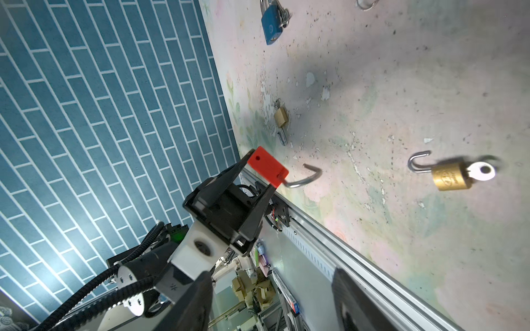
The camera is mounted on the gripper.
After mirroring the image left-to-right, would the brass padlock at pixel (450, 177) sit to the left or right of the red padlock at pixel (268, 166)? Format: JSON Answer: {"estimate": "left"}
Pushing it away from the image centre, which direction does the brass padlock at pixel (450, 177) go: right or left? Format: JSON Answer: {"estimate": "right"}
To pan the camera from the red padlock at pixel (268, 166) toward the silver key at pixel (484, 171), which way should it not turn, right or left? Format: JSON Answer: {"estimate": "left"}
